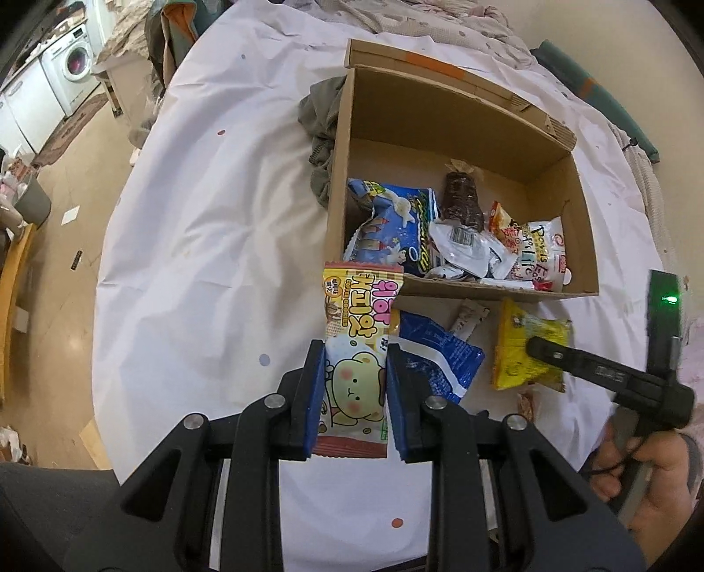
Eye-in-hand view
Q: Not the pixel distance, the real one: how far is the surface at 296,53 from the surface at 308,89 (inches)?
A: 5.1
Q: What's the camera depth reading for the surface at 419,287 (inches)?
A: 7.8
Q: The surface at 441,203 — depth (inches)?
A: 10.8
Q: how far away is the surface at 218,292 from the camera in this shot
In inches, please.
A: 8.6
